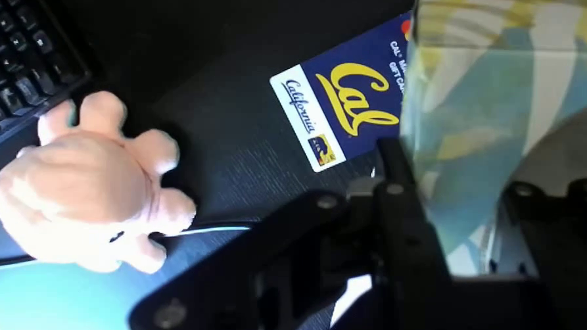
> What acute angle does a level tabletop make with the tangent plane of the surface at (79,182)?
About 56°.
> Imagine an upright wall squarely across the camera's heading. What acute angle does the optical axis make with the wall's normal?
About 66°.
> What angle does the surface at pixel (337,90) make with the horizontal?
About 2°.
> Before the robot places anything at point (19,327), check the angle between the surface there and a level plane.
About 0°.
